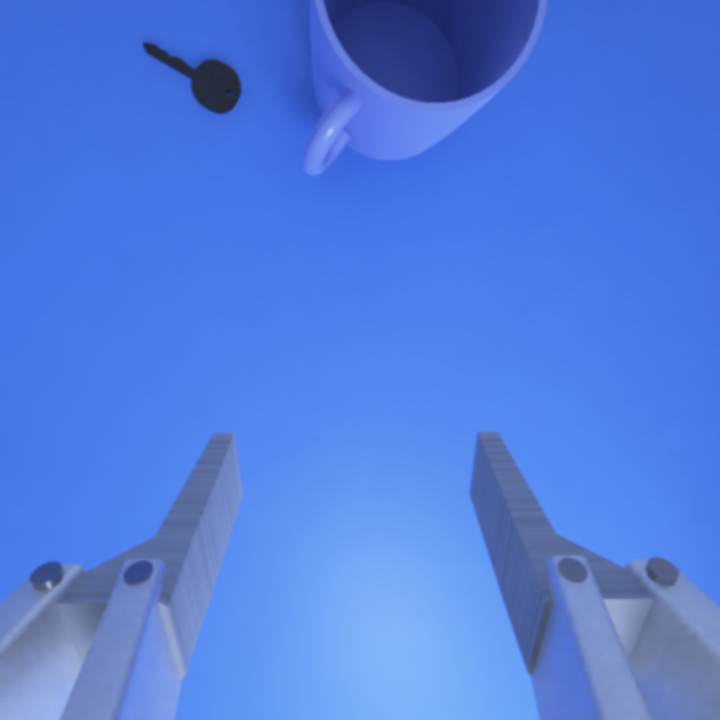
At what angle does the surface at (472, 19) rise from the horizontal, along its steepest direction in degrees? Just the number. 87
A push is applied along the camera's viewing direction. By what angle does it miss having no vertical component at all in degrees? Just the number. 78
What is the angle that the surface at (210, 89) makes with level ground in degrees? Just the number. 0
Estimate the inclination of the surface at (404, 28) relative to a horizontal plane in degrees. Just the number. 0
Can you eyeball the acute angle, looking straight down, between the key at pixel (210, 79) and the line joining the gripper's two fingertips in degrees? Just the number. 27
